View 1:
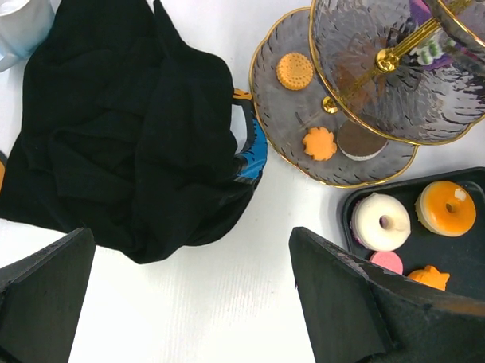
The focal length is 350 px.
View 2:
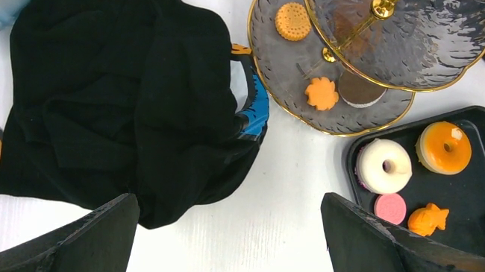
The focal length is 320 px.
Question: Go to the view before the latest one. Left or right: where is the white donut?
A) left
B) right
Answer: B

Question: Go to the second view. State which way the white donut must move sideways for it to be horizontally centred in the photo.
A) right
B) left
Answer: B

